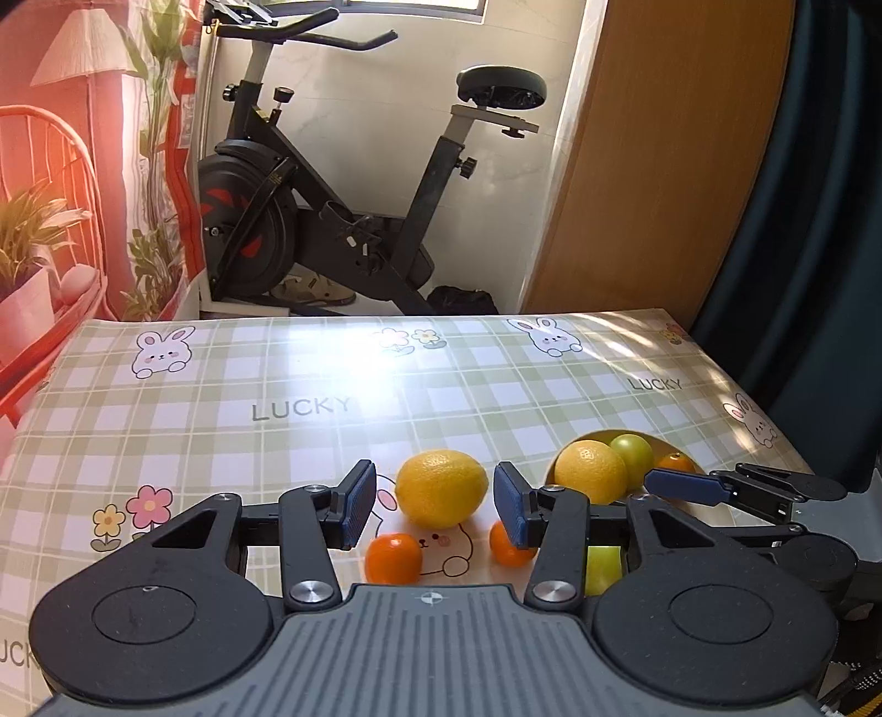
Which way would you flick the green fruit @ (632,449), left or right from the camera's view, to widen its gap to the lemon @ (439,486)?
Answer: Right
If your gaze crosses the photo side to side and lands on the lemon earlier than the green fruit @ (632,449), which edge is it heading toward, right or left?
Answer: Right
